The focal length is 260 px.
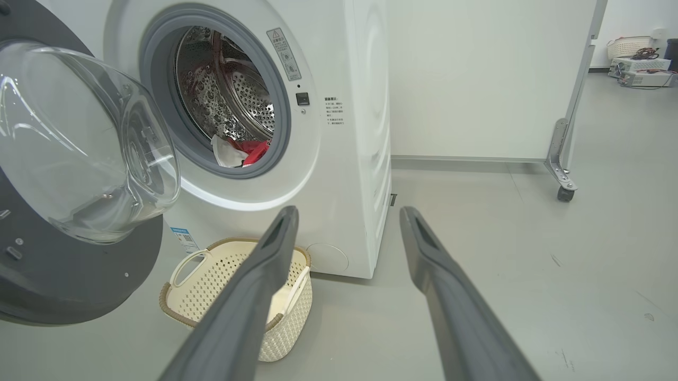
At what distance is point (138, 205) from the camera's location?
0.37 meters

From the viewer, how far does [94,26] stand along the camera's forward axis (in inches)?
18.05

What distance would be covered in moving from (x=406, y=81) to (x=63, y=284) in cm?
99.5

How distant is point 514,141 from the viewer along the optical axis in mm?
948

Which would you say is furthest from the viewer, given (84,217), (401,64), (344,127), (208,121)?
(401,64)

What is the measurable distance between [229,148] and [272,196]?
18.2 centimetres

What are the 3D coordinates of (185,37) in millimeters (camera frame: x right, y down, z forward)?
(-310, -354, 514)

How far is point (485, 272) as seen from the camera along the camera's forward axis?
26.70 inches

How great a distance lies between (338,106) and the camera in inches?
16.77

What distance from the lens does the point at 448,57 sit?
839mm

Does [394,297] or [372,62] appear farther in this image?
[394,297]

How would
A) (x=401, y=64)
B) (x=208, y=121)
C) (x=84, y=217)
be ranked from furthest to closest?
1. (x=401, y=64)
2. (x=208, y=121)
3. (x=84, y=217)

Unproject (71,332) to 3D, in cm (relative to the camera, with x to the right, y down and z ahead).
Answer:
(-71.5, 32.1, 66.2)

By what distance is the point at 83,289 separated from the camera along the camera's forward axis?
0.985ft

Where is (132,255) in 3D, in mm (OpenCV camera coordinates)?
(-316, 66, 392)

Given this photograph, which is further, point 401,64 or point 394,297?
point 401,64

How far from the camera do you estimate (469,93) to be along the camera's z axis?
0.89m

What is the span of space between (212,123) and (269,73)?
0.29 meters

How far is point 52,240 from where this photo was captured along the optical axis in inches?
11.03

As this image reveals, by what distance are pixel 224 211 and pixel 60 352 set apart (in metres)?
0.55

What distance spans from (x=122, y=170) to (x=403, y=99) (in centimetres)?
87.7

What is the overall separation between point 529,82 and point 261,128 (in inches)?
33.84
